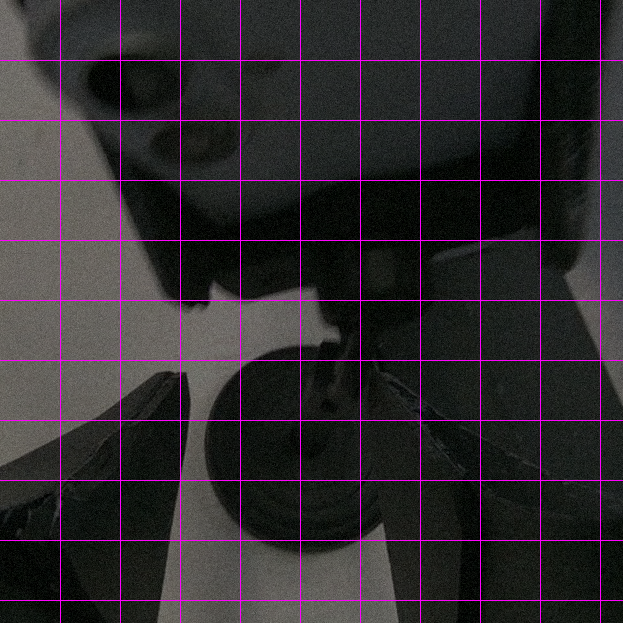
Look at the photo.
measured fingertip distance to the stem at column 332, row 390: 1.8 centimetres
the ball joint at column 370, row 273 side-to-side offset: 2.1 centimetres right
